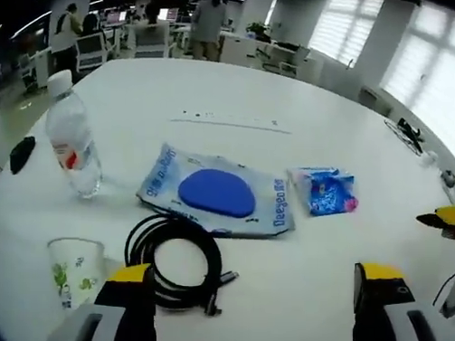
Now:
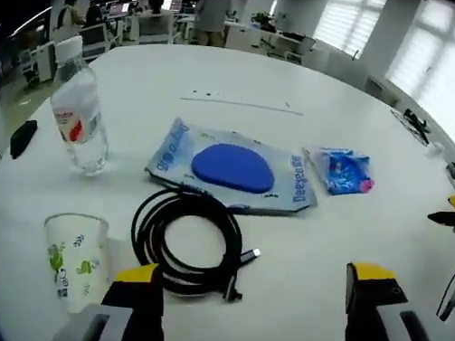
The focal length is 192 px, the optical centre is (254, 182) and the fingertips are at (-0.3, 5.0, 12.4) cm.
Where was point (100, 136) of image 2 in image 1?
[94, 161]
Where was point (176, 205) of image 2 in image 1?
[164, 229]
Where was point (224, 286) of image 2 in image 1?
[206, 302]
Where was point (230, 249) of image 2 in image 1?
[211, 270]
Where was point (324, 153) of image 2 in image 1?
[306, 175]
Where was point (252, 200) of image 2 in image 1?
[234, 224]
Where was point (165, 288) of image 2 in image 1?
[155, 303]
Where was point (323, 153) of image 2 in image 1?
[305, 175]
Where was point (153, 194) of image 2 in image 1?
[143, 218]
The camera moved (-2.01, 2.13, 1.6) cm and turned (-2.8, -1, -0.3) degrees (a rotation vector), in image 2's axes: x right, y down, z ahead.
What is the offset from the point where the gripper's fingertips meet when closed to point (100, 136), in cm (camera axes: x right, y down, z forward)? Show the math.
Match in image 1: (94, 161)
Lens distortion: too large to triangulate
Estimated depth ≈ 17.6 cm
Right of the camera ≈ -19.1 cm
Down from the camera ≈ -5.7 cm
Offset = (right, down, depth) − fingertips = (-19.1, -5.7, 17.6) − (-0.3, 5.0, 12.4) = (-18.8, -10.7, 5.2) cm
If I closed now, would that point be between the fingertips? no
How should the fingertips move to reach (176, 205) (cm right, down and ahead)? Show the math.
Match in image 1: (164, 229)
Lens distortion: too large to triangulate
Estimated depth ≈ 19.8 cm
Right of the camera ≈ -8.5 cm
Down from the camera ≈ 2.6 cm
Offset = (right, down, depth) − fingertips = (-8.5, 2.6, 19.8) − (-0.3, 5.0, 12.4) = (-8.2, -2.4, 7.4) cm
If I closed now, would that point be between the fingertips? no
